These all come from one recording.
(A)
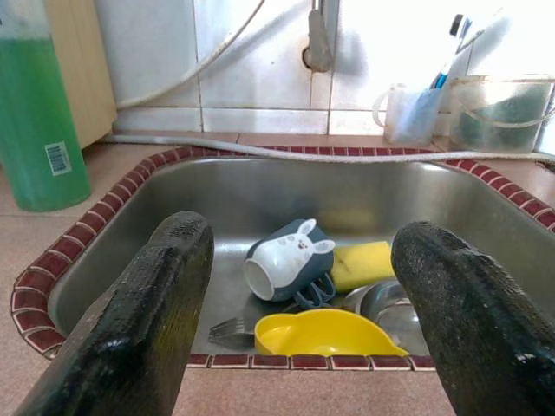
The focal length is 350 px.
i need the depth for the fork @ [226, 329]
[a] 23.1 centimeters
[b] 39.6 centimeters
b
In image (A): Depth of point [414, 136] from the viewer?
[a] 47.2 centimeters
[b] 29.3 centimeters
a
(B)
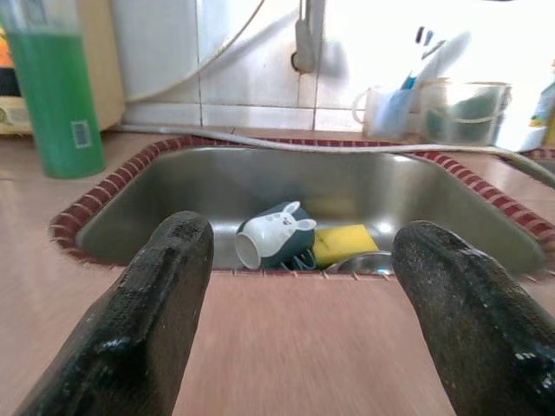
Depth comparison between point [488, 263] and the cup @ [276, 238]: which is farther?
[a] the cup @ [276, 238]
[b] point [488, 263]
a
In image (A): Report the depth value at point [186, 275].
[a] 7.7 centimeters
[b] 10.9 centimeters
a
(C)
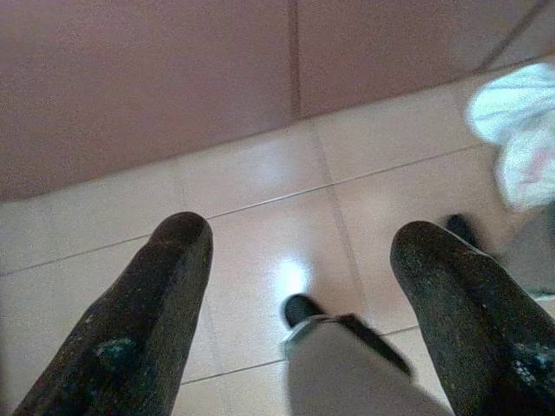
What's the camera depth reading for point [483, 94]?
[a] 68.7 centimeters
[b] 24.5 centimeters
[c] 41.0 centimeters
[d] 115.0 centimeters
a
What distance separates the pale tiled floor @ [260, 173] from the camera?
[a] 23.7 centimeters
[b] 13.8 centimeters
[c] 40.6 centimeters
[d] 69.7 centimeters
d
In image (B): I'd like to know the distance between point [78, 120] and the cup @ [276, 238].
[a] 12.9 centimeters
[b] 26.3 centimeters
b
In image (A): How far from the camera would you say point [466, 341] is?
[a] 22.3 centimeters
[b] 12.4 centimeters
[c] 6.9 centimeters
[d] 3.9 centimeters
c
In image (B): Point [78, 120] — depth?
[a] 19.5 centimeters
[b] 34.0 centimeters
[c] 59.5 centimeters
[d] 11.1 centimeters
b
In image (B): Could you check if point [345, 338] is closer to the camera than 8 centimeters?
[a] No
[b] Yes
a
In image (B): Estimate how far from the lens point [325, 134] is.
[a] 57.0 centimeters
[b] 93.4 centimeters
a
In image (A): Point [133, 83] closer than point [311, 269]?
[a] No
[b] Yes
a
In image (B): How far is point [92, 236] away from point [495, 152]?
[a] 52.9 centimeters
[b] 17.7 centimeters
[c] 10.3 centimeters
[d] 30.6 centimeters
a
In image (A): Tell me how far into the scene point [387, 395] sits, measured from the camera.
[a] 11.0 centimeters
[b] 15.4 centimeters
b
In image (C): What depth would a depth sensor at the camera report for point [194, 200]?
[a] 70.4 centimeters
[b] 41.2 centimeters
a
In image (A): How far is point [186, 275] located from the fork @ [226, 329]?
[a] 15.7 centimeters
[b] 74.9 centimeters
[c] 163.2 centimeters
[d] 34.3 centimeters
d
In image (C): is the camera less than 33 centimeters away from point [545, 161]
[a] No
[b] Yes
a
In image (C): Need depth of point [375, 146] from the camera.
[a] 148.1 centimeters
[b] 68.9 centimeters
b
